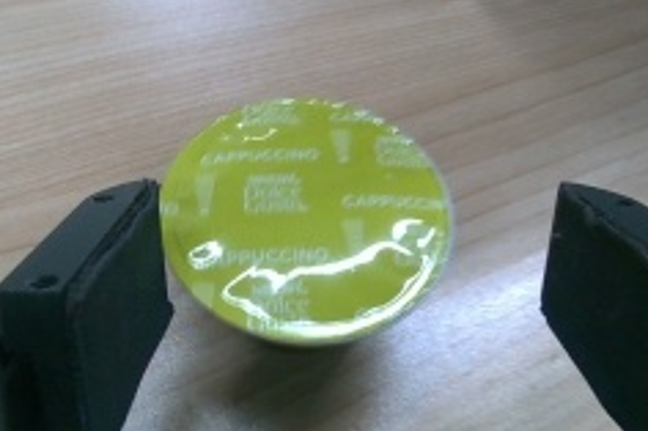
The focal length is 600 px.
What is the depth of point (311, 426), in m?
0.123
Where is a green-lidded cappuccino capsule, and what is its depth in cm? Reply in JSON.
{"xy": [308, 210], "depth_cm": 10.7}
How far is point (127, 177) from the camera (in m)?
0.152
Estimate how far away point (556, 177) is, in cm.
16.3
